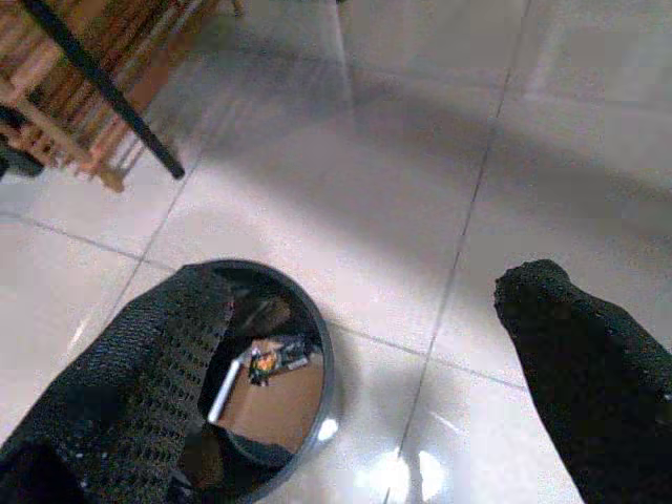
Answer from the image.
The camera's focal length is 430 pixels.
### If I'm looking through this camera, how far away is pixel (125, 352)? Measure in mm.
I'd estimate 65mm.

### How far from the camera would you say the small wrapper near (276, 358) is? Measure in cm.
The camera is 60.8cm from the small wrapper near (276, 358).

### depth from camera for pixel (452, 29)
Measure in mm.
878mm, roughly.

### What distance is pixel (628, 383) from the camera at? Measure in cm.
Its depth is about 6.2cm.

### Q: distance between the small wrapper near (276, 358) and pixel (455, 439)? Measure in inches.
~10.7in

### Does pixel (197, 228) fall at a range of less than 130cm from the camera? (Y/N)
Y

